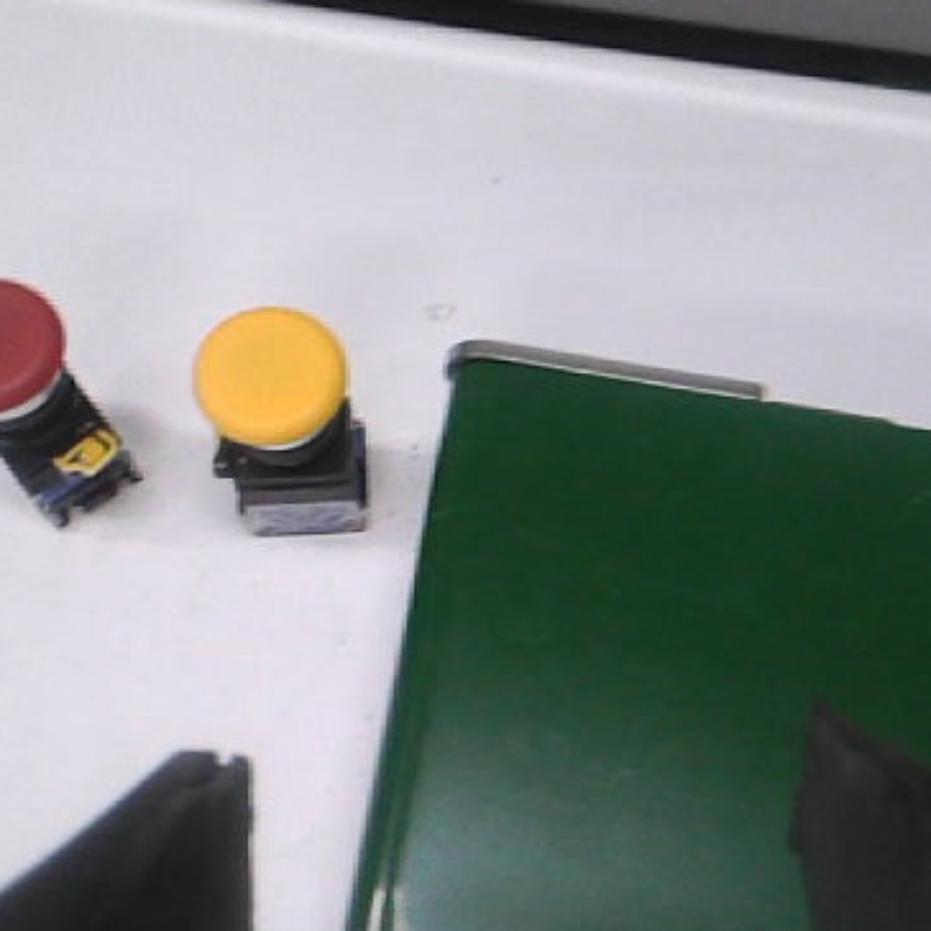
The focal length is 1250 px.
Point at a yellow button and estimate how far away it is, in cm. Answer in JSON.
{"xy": [272, 369], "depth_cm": 31.1}
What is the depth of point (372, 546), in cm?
37.3
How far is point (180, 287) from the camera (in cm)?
40.5
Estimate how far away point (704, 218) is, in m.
0.42
